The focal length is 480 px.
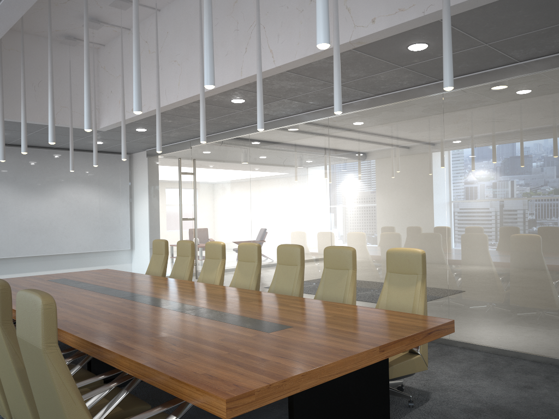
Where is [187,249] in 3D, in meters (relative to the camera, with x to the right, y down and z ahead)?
(-1.46, 0.63, 7.70)

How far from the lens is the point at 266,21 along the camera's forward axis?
18.8 ft

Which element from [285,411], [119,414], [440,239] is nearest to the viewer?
[119,414]

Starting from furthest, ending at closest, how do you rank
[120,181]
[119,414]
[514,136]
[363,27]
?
[120,181] > [514,136] > [363,27] > [119,414]

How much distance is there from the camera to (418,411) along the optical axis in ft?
14.1

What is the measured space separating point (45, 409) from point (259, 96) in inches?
130

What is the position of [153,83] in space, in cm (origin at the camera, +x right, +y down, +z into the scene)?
(-200, -199, 767)

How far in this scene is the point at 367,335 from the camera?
3457 mm

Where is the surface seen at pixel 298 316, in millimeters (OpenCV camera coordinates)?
(163, 923, 4185)

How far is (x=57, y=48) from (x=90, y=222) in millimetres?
4675

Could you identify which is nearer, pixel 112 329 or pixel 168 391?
pixel 168 391

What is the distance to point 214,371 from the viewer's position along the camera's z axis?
2743 mm

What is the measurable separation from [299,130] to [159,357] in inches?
232

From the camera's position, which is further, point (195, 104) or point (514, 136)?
point (195, 104)

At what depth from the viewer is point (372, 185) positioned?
7.27 metres

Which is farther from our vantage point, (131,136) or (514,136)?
(131,136)

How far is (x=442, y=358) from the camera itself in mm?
5822

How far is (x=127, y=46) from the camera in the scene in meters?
8.29

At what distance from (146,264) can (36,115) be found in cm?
508

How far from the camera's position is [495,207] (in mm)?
5941

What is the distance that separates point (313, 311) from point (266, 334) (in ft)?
2.94

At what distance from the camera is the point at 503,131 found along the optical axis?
586 cm

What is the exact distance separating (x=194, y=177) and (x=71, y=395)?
8494mm
